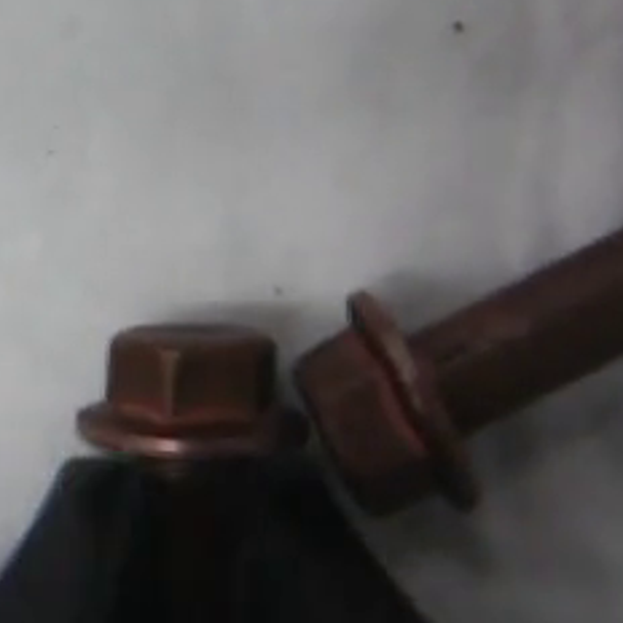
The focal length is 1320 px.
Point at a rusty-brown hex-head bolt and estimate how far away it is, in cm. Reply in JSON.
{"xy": [192, 390], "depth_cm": 10.5}
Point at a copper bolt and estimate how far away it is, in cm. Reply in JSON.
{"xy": [396, 398], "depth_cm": 10.4}
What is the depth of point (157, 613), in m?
0.106
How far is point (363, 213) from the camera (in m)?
0.119
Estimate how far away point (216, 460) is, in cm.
10.5
